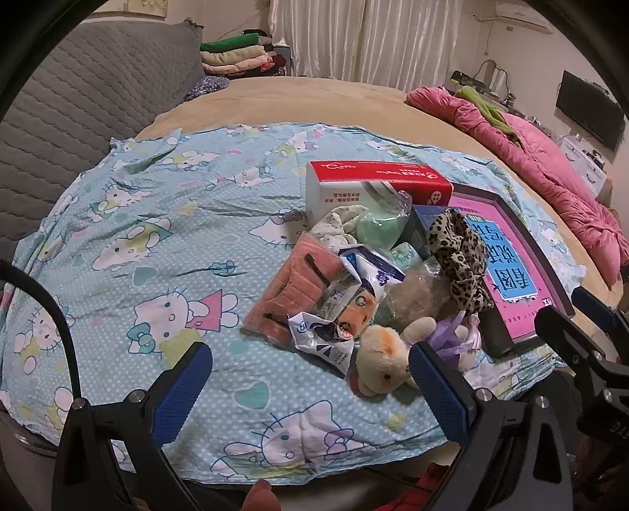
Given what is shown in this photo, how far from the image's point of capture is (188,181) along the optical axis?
36.5 centimetres

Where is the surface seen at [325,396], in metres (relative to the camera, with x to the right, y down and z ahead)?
(0.011, 0.100, 0.180)

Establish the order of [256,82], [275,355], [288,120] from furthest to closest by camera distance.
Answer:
[256,82] → [288,120] → [275,355]

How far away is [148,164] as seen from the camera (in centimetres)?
38.5

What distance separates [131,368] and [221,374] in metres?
0.10

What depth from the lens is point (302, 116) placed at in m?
0.60

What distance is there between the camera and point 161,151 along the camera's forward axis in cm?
41.0

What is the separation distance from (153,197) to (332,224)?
11.79 inches

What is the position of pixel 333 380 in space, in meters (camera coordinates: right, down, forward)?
(0.018, 0.089, 0.190)

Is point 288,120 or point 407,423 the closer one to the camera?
point 407,423

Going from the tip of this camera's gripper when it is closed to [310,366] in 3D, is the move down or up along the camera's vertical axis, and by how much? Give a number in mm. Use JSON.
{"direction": "down", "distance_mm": 42}

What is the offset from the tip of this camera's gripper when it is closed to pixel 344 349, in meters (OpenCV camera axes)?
(0.025, 0.023, 0.050)

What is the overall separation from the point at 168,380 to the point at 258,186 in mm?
337

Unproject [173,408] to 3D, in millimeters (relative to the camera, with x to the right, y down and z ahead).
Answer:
(-50, 48, 67)

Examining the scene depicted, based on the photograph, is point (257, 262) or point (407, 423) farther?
point (257, 262)

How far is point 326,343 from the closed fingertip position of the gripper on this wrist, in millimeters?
61

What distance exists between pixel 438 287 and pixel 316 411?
145 millimetres

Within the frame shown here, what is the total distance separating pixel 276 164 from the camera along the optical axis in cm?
41.0

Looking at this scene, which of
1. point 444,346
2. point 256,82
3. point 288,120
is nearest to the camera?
point 444,346

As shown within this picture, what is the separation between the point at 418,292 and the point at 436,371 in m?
0.12

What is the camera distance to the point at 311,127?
20.93 inches

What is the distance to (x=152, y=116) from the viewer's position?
645 millimetres

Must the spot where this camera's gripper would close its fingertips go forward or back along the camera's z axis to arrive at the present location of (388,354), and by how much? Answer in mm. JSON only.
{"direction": "forward", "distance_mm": 37}

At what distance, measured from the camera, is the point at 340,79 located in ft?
6.73

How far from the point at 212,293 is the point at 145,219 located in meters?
0.18

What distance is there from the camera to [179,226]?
0.29 metres

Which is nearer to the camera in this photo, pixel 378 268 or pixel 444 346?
pixel 444 346
